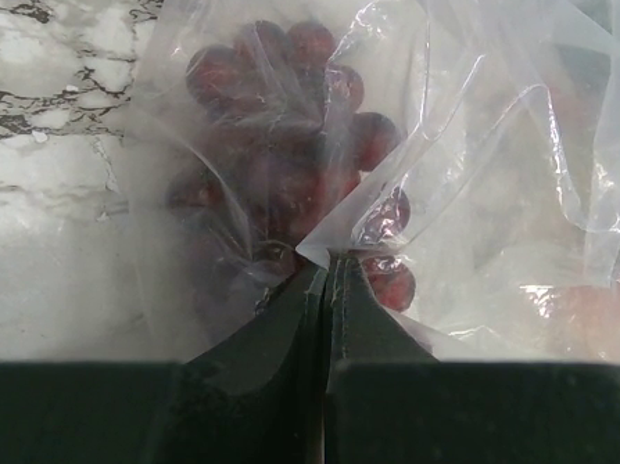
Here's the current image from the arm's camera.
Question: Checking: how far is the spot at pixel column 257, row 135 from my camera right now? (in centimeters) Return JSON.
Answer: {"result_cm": 16.9}

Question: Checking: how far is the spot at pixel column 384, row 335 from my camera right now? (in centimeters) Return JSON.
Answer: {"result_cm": 8.9}

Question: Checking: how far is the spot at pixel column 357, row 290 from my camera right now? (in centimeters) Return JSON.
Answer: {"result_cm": 11.3}

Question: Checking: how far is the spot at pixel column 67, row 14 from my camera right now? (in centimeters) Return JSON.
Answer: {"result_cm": 16.1}

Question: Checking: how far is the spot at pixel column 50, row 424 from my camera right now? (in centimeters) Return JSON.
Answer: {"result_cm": 3.3}

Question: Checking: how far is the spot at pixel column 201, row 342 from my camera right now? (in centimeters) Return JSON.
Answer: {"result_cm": 17.2}

